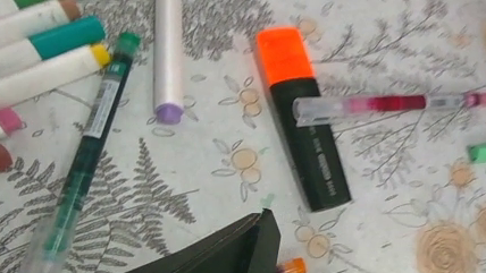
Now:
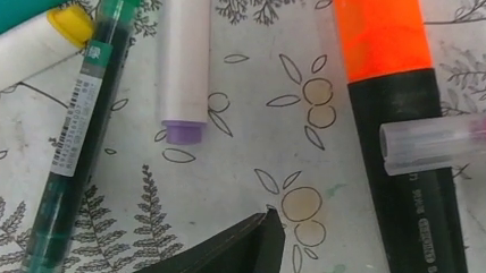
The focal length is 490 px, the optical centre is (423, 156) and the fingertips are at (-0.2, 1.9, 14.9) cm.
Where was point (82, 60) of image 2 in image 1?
[101, 75]
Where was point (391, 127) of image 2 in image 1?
[299, 100]
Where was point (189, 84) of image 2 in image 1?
[176, 85]
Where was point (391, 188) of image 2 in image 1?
[298, 142]
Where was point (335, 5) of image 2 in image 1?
[255, 50]
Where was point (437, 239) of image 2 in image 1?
[330, 166]
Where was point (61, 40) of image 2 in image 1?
[93, 60]
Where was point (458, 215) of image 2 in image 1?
[339, 159]
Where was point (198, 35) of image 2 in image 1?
[179, 61]
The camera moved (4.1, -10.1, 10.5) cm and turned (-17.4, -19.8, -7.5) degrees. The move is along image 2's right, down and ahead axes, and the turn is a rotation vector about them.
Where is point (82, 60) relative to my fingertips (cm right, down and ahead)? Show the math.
Same point in image 1: (101, 75)
Lens distortion: small
With the camera's turn undone = (101, 75) rotated by (17.4, 19.8, 7.5) degrees = (307, -97)
Shift in x = 307 - 82 = 225 px
Pixels from centre = 307 - 423 = -116 px
Depth = (focal length * move right - pixels from centre * move ahead) / shift = (490 * 4.1 - (-116) * 10.5) / 225 = (2009 - (-1218)) / 225 = 3227 / 225 = 14.3 cm
Right of the camera ~ -10.1 cm
Down from the camera ~ -2.9 cm
Offset = (right, down, depth) - fingertips = (-10.1, -2.9, 14.3) - (-0.2, 1.9, 14.9) = (-9.9, -4.8, -0.6) cm
Between the fingers? no
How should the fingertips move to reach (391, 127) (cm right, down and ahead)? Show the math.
Same point in image 1: (299, 100)
Lens distortion: small
With the camera's turn undone = (299, 100) rotated by (17.4, 19.8, 7.5) degrees = (488, -65)
Shift in y = -65 - 127 = -192 px
Pixels from centre = -65 - 156 = -221 px
Depth = (focal length * move down - pixels from centre * move ahead) / shift = (490 * (-10.1) - (-221) * 10.5) / (-192) = (-4949 - (-2320.5)) / (-192) = -2628.5 / (-192) = 13.7 cm
Right of the camera = (x - centre x) * depth / focal length = (391 - 423) * 13.7 / 490 = -0.9 cm
Down from the camera = (y - centre y) * depth / focal length = (127 - 156) * 13.7 / 490 = -0.8 cm
Offset = (right, down, depth) - fingertips = (-0.9, -0.8, 13.7) - (-0.2, 1.9, 14.9) = (-0.7, -2.7, -1.2) cm
Between the fingers? no
